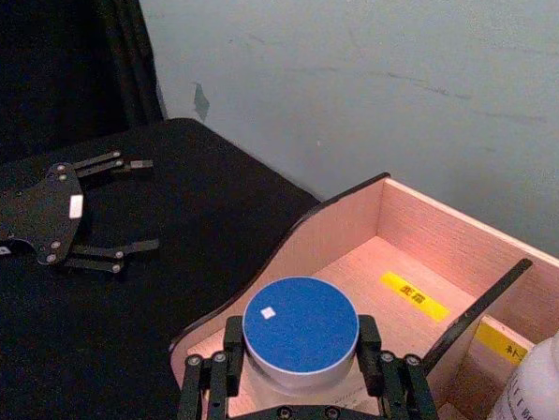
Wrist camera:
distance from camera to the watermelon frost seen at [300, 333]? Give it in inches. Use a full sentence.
Seen from the camera, the watermelon frost seen at [300, 333] lies at a depth of 5.7 inches.

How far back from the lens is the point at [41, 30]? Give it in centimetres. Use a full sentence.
The point at [41, 30] sits 70.7 centimetres from the camera.

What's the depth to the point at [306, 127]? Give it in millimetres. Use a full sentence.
The point at [306, 127] lies at roughly 473 millimetres from the camera.

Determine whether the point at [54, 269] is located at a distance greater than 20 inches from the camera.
no

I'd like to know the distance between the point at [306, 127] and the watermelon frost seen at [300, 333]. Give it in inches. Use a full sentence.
Measured point to point, the point at [306, 127] and the watermelon frost seen at [300, 333] are 14.4 inches apart.

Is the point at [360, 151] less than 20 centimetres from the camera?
no

